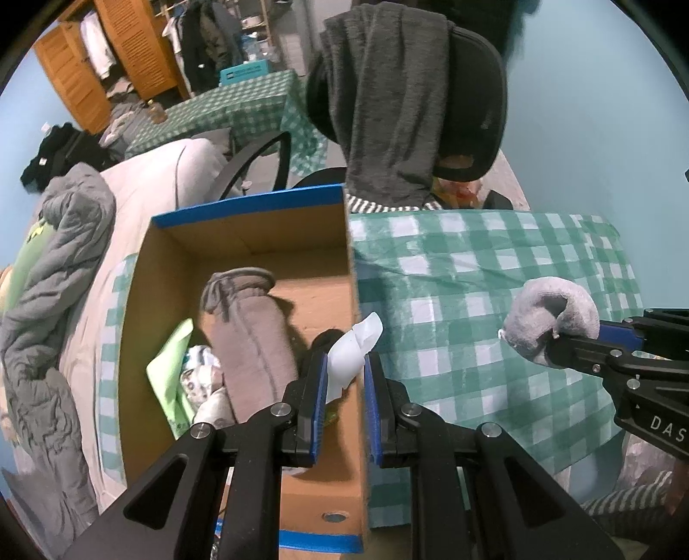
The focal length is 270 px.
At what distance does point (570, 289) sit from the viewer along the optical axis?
10.3 centimetres

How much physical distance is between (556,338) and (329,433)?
0.229m

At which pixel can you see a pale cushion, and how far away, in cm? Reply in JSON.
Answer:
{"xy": [172, 172], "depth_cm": 77.7}

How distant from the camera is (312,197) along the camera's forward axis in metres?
0.232

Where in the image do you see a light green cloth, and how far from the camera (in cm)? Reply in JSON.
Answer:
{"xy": [170, 366], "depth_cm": 21.9}

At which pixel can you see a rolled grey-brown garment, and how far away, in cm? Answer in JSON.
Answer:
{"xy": [250, 328], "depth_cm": 23.1}

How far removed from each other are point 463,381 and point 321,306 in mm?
182

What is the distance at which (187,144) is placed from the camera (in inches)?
33.89

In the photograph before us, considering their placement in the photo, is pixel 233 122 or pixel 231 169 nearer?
pixel 231 169

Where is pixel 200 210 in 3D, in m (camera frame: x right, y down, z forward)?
(-0.146, -0.083, 0.233)

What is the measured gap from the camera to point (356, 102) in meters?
0.471

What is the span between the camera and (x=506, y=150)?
736 millimetres

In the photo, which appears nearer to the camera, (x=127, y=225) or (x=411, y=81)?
(x=411, y=81)

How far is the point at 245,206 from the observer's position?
0.774 feet

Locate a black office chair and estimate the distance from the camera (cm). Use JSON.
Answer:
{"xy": [470, 91], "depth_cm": 36.4}

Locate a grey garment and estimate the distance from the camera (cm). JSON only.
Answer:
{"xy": [388, 99], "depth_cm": 44.5}

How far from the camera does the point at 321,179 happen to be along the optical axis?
0.660 m

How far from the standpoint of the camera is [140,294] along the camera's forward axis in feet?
0.715

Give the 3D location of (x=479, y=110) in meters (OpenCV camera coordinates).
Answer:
(0.266, -0.351, 0.376)

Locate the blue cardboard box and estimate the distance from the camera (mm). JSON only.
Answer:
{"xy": [250, 203], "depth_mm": 234}

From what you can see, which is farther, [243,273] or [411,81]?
[411,81]

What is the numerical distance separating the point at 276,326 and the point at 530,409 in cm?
30.8

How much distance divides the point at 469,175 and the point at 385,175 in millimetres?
203
